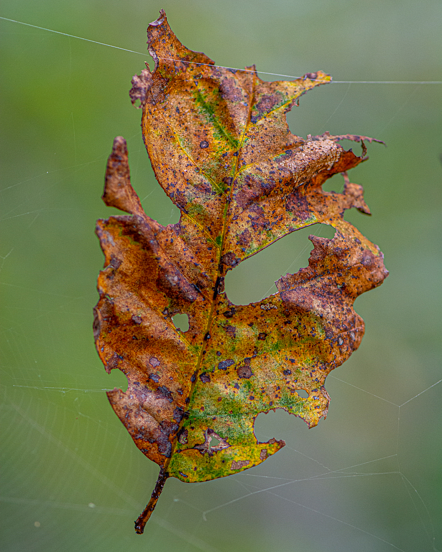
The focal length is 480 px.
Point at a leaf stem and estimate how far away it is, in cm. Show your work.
Pixel: (151, 502)
Edge pixels: (137, 533), (165, 471)
Size in pixels = sqrt((165 - 137)^2 + (533 - 471)^2) = 68 px
Actual size ≈ 1.3 cm
Depth = focal length * actual size / size in pixels = 480 * 1.3 / 68 = 9.2 cm
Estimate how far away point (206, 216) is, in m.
0.099
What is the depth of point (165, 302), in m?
0.096
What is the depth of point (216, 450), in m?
0.096
